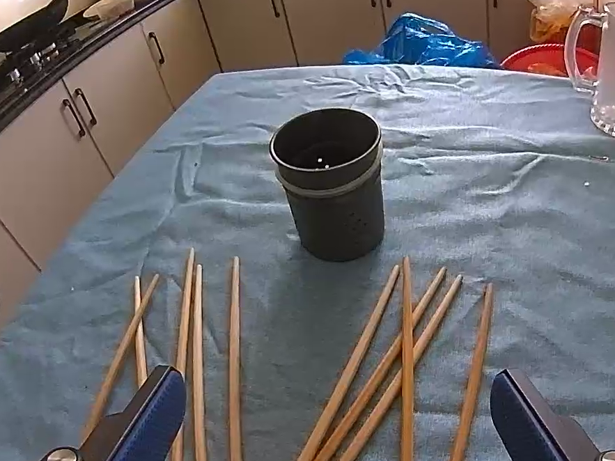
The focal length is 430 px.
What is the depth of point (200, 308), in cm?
33.9
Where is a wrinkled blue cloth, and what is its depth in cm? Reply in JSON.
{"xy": [590, 235], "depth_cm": 32.9}
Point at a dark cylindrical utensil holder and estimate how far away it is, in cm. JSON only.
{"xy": [328, 150], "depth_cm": 34.1}
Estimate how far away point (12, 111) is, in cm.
79.9
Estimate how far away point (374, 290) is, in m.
0.33
